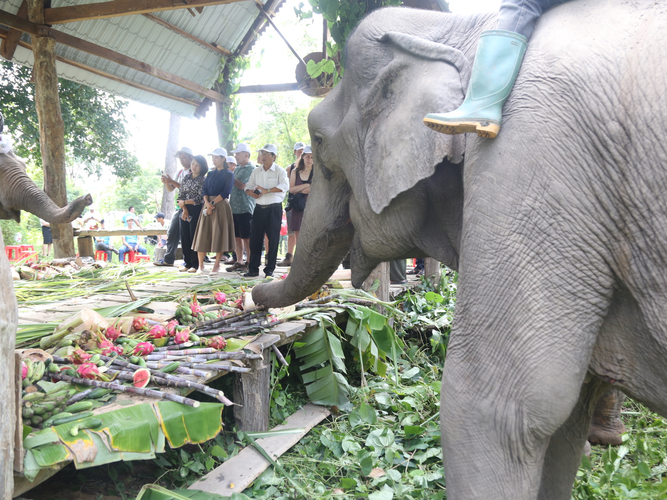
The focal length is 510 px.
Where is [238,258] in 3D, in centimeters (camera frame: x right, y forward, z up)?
(-145, 791, -13)

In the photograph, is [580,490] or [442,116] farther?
[580,490]

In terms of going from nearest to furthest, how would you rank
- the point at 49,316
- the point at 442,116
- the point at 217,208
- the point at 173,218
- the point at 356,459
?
the point at 442,116
the point at 356,459
the point at 49,316
the point at 217,208
the point at 173,218

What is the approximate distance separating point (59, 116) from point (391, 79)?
734 cm

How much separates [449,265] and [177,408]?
4.75ft

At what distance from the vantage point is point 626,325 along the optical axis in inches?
56.6

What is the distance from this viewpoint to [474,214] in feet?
5.05

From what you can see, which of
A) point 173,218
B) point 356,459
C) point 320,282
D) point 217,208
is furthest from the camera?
point 173,218

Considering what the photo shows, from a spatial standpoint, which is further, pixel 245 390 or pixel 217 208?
pixel 217 208

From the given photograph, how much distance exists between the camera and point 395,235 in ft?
6.75

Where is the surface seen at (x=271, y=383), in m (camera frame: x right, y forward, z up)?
(-0.49, 4.06, -1.06)

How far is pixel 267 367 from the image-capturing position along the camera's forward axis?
3495 millimetres

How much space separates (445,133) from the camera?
5.08 feet

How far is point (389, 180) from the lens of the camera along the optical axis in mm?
1824

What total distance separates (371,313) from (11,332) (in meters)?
3.04

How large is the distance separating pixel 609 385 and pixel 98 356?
243 cm

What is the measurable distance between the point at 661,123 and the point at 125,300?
4.50m

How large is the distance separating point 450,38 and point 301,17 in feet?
11.8

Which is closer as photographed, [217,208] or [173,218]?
[217,208]

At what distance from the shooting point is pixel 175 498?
2.27m

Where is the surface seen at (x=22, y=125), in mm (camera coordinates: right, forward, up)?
(-7030, 11779, 2815)

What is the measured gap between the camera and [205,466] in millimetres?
3072

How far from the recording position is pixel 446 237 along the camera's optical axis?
202cm
